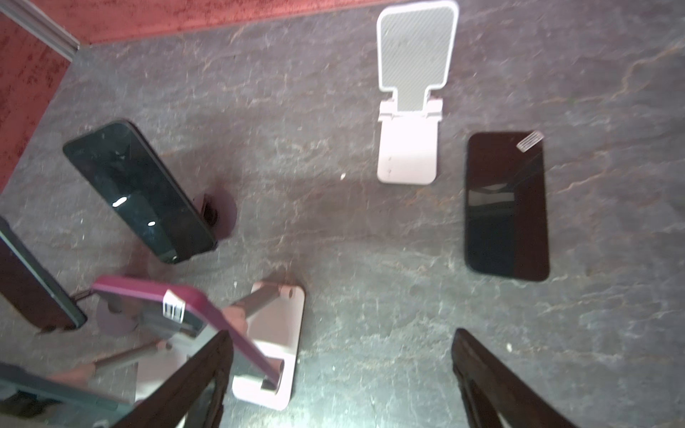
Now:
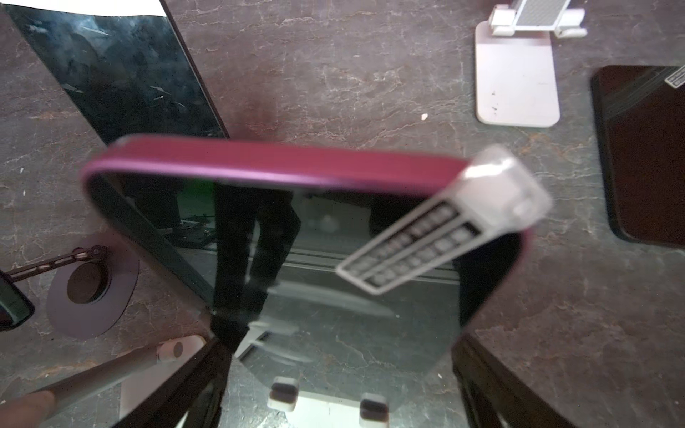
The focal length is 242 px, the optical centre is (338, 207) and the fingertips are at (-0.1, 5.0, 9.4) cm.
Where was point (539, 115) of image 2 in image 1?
[421, 175]
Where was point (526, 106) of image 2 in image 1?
[412, 168]
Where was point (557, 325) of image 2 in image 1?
[416, 335]
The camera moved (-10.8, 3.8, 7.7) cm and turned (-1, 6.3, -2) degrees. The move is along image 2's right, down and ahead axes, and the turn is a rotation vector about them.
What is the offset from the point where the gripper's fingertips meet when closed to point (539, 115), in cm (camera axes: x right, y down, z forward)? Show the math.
Same point in image 1: (421, 175)
Lens distortion: small
With the camera's turn undone = (421, 175) rotated by (1, -6.3, 2) degrees = (393, 174)
Shift in x = 393 - 539 = -146 px
Pixels from centre = 393 - 338 = 55 px
Depth = (focal length * move right - pixels from centre * move ahead) / shift = (242 * (-10.8) - 55 * 7.7) / (-146) = (-2613.6 - 423.5) / (-146) = -3037.1 / (-146) = 20.8 cm
Right of the camera ~ 17.4 cm
Down from the camera ~ -7.5 cm
Offset = (right, down, depth) - fingertips = (17.4, -7.5, 20.8) - (-0.1, 5.0, 9.4) = (17.5, -12.5, 11.4) cm
Would the fingertips close on that exact spot? no
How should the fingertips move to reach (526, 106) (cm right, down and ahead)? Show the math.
Same point in image 1: (412, 168)
Lens distortion: small
With the camera's turn undone = (412, 168) rotated by (1, -6.3, 2) degrees = (385, 167)
Shift in x = 385 - 526 = -141 px
Pixels from centre = 385 - 338 = 47 px
Depth = (focal length * move right - pixels from centre * move ahead) / shift = (242 * (-10.8) - 47 * 7.7) / (-141) = (-2613.6 - 361.9) / (-141) = -2975.5 / (-141) = 21.1 cm
Right of the camera ~ 16.5 cm
Down from the camera ~ -8.3 cm
Offset = (right, down, depth) - fingertips = (16.5, -8.3, 21.1) - (-0.1, 5.0, 9.4) = (16.6, -13.3, 11.7) cm
Would the fingertips close on that exact spot? no
